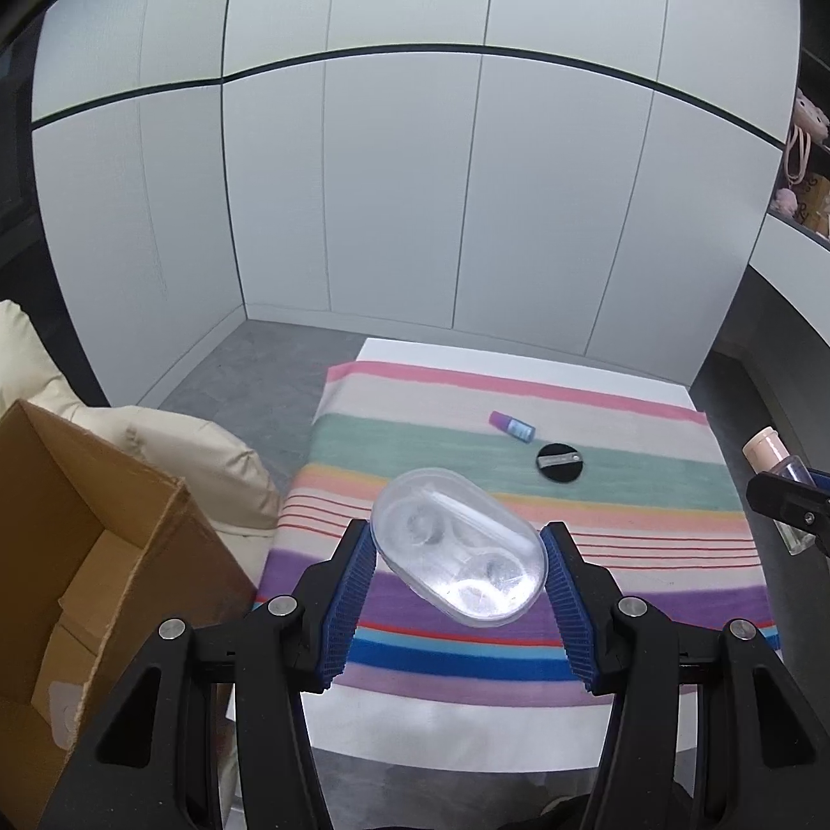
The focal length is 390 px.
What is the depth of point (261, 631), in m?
0.063
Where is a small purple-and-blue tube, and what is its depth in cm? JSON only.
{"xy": [512, 426], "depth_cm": 46.4}
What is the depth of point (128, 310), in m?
0.828
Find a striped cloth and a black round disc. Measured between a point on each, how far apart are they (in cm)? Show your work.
Striped cloth: pixel (649, 511), depth: about 40.7 cm
Black round disc: pixel (560, 463), depth: about 43.0 cm
Offset in the image plane: about 12.1 cm
Depth offset = 43.0 - 40.7 = 2.3 cm
Distance = sqrt(offset in the image plane^2 + depth offset^2) = sqrt(12.1^2 + 2.3^2) = 12.3 cm
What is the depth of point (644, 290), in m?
1.070
